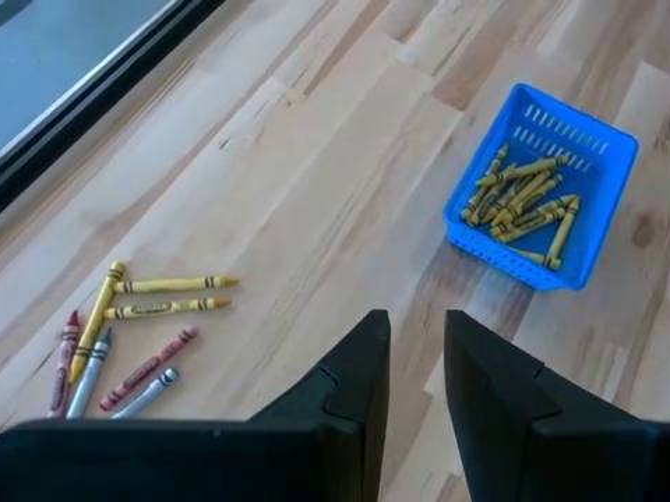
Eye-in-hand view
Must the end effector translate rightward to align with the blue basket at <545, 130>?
yes
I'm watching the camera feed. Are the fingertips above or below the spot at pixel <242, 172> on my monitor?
below
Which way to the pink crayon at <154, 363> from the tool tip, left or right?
left
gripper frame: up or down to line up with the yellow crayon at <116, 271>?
down
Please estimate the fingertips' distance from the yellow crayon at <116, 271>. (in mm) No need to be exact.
320 mm
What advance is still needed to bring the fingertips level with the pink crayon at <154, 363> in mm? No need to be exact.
185 mm
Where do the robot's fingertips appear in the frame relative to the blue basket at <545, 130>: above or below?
below
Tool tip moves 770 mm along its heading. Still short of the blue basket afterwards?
no
